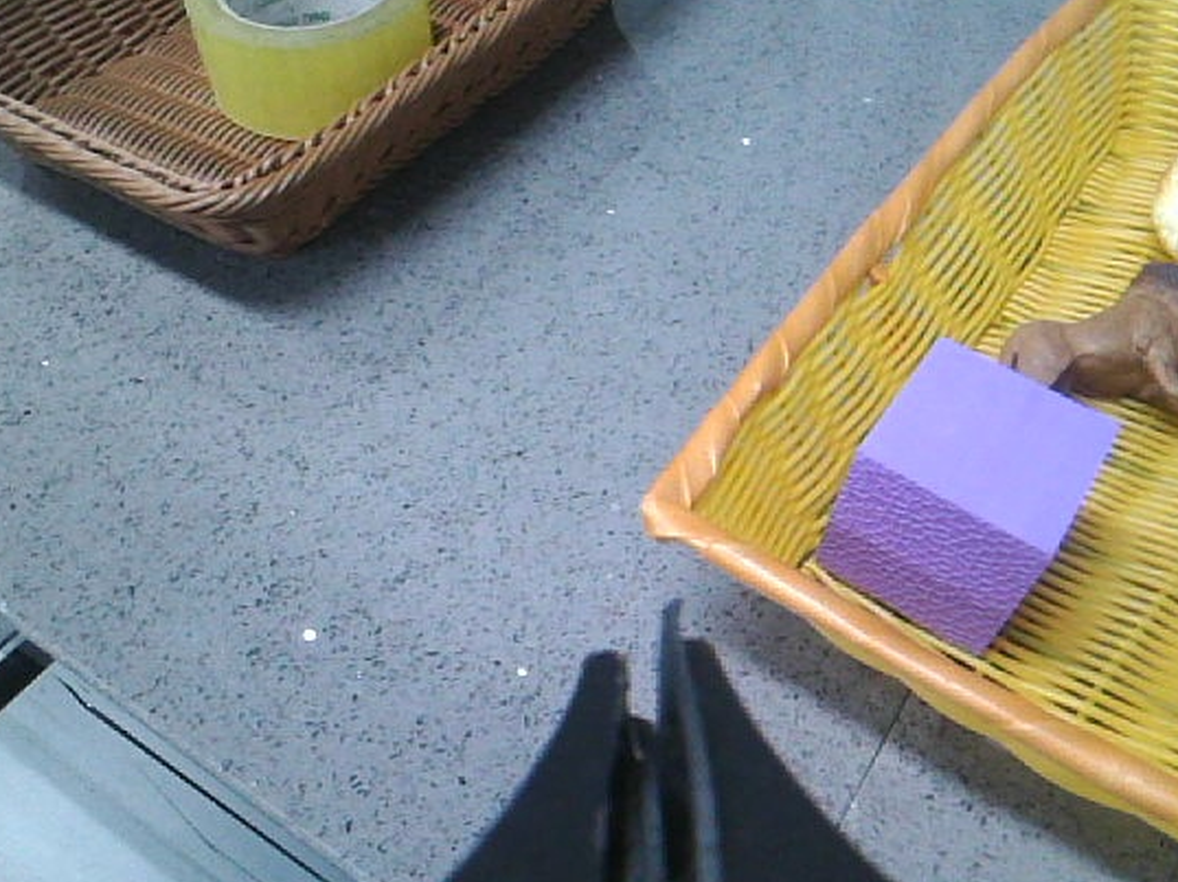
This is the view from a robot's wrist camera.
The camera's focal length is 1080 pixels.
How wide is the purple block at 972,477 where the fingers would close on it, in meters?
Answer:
0.058 meters
